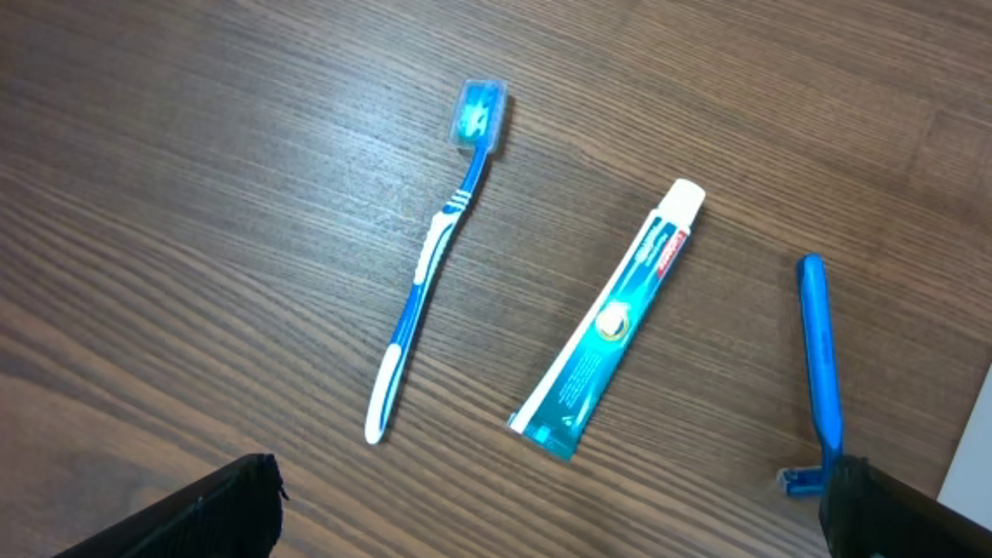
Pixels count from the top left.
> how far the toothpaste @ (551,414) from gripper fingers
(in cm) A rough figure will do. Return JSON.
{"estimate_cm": 18}
